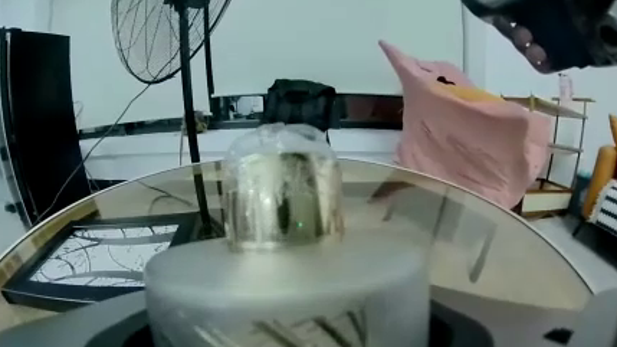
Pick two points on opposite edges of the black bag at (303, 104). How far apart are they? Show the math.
Real size ≈ 39.8 cm
Edge pixels: (265, 99), (333, 108)
Size in the image = √((333 − 265)² + (108 − 99)²) = 69 px
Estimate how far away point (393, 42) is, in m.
1.188
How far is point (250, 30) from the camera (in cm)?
121.6
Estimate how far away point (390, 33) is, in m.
1.172
